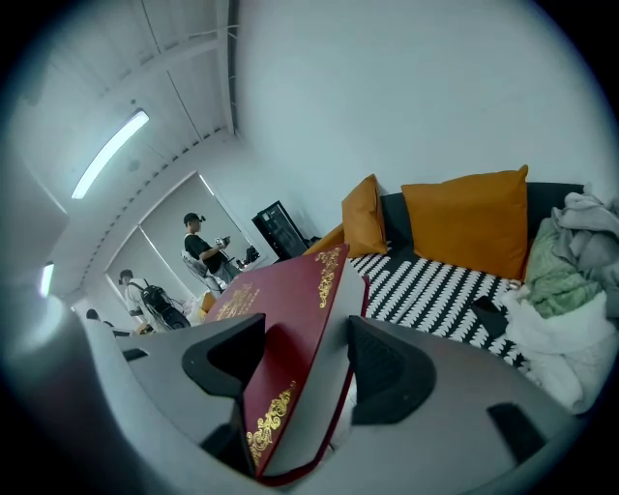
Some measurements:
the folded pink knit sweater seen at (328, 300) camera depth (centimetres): folded pink knit sweater not visible
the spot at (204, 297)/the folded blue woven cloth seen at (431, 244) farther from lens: no folded blue woven cloth in this image
